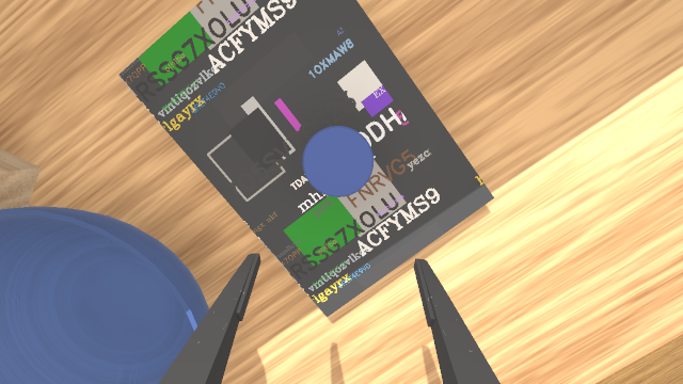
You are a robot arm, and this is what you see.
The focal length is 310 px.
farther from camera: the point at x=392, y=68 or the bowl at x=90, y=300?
The bowl at x=90, y=300, it's more distant.

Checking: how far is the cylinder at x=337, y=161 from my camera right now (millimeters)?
Roughly 177 millimeters from the viewpoint.

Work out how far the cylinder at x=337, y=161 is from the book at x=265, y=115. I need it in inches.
Just about 2.6 inches.

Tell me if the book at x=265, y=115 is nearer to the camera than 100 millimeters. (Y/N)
N

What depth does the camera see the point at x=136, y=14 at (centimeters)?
Looks like 20.8 centimeters.

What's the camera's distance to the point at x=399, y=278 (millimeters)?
244 millimeters from the camera.

